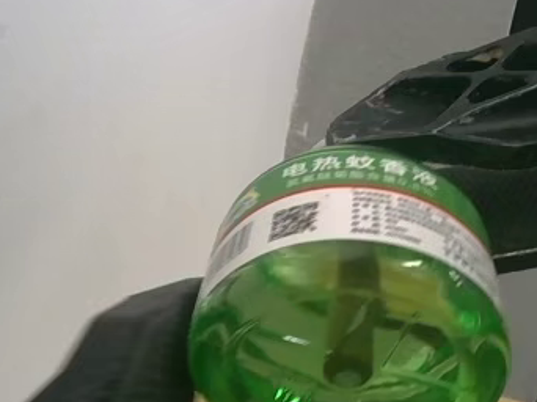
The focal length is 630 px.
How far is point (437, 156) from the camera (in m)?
0.098
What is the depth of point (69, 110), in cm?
24.4
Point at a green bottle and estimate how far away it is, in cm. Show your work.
Pixel: (349, 339)
Opposite edges: (198, 303), (498, 303)
Apparent size = 498 - 198 = 300 px
Physical size ~ 4.0 cm
Depth = focal length * physical size / apparent size = 630 * 4.0 / 300 = 8.4 cm
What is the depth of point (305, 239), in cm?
7.6
